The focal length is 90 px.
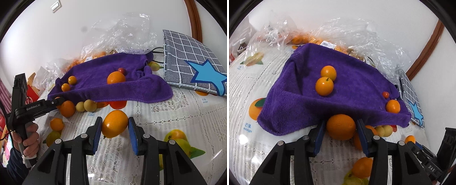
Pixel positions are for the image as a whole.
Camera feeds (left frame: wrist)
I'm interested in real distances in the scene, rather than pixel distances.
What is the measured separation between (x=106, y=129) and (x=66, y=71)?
464 mm

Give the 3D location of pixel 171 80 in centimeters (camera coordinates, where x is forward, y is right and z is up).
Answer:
(15.4, 11.8, 3.5)

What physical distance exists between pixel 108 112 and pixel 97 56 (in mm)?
329

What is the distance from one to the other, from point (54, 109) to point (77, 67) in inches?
8.95

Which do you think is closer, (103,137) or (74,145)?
(74,145)

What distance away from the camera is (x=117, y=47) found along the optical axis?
0.337 metres

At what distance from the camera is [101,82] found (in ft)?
0.810

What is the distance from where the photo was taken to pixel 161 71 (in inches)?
8.56

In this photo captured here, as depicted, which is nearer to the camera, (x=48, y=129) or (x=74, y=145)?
(x=74, y=145)

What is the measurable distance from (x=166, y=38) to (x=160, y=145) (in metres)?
0.345

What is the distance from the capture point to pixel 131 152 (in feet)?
0.345

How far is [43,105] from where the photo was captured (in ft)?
0.450

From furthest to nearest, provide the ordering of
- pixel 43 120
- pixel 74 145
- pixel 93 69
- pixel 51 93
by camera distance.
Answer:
pixel 93 69 → pixel 51 93 → pixel 43 120 → pixel 74 145

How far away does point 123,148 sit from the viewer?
0.112m

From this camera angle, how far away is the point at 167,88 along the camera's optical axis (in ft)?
0.483

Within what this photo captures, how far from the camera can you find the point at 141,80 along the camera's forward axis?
150 mm

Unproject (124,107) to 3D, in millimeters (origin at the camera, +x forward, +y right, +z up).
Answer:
(170, 19, -20)
